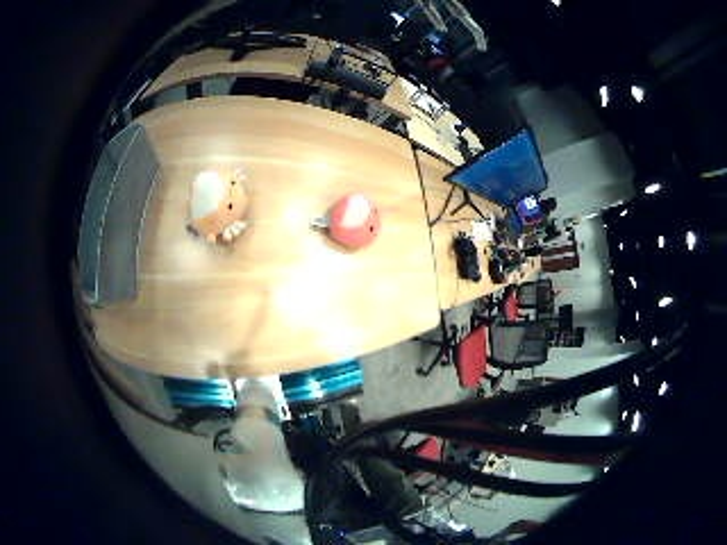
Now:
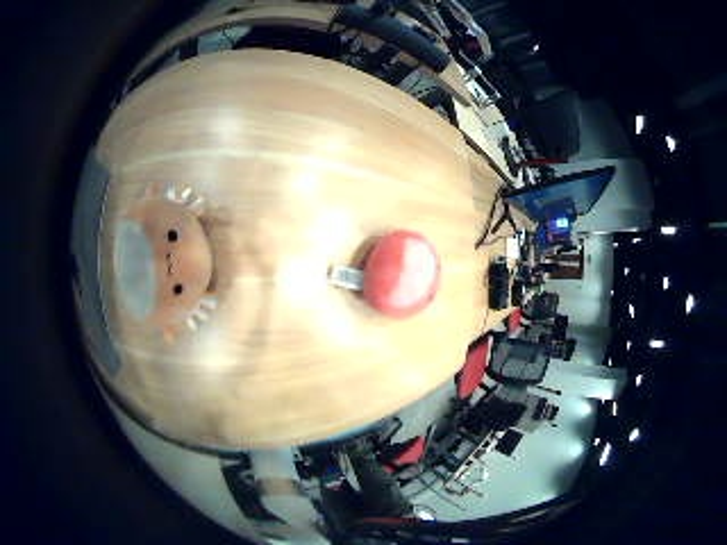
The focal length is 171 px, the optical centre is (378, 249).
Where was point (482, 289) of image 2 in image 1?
[448, 259]
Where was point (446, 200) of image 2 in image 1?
[393, 185]
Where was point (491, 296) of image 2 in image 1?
[460, 266]
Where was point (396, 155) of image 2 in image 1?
[351, 158]
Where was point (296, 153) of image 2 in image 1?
[290, 159]
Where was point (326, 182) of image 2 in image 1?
[307, 174]
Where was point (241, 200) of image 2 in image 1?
[261, 182]
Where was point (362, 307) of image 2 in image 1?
[332, 245]
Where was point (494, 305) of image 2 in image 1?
[464, 274]
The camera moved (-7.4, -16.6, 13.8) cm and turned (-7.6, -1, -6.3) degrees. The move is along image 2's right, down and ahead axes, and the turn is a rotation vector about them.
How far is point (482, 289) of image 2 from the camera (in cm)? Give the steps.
In image 1: (448, 259)
Lens distortion: too large to triangulate
Depth by eye ≈ 58.0 cm
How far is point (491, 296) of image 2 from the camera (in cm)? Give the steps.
In image 1: (460, 266)
Lens distortion: too large to triangulate
Depth by eye ≈ 59.8 cm
